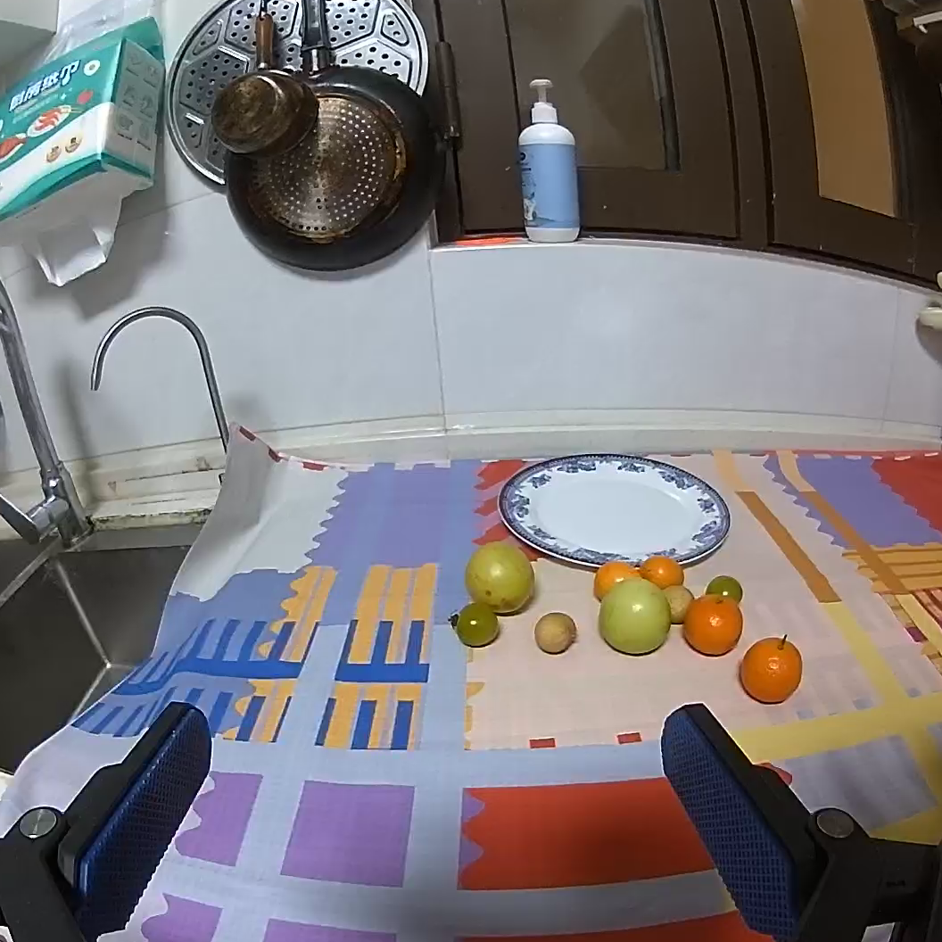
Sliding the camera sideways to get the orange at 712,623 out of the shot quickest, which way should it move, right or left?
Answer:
left
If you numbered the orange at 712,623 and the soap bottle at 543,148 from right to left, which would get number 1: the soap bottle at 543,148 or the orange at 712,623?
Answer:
the orange
